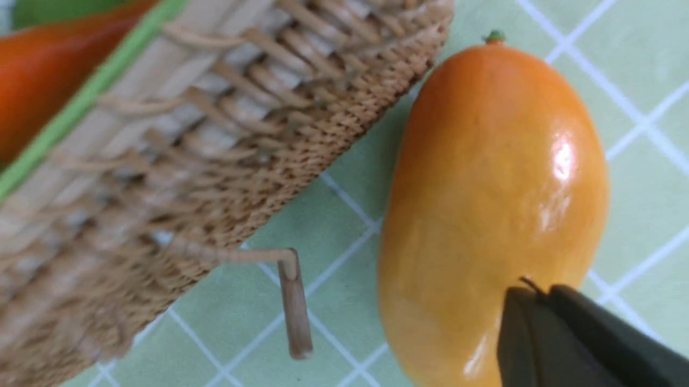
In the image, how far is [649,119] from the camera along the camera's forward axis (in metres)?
0.173

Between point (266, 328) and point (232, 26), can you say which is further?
point (266, 328)

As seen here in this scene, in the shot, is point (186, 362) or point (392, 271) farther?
point (186, 362)

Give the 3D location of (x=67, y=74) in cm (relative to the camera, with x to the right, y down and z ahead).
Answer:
(-9.0, -4.0, 15.7)

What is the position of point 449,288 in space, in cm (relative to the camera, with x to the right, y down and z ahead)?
(3.0, 2.6, 14.1)

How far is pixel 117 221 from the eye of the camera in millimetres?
86

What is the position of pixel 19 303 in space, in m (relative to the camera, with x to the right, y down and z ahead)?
(-0.061, 0.019, 0.090)

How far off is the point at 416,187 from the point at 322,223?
0.070 m

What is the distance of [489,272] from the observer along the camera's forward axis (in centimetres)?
13.7

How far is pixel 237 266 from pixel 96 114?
15.2 centimetres

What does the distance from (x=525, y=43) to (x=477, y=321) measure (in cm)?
10.3

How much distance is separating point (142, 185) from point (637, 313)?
18.1 cm

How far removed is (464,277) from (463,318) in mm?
13

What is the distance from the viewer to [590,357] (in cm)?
8.5

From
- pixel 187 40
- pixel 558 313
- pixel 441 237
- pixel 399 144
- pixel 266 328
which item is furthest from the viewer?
pixel 266 328

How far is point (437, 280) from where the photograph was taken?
14.2cm

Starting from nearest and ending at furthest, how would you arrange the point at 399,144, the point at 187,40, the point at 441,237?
the point at 187,40 < the point at 441,237 < the point at 399,144

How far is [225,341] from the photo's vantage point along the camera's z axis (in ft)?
0.732

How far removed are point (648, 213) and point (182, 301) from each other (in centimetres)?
19.6

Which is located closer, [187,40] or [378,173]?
[187,40]

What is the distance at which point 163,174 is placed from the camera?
0.083 meters

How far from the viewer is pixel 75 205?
0.268ft

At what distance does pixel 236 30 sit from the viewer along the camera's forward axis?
0.070 metres
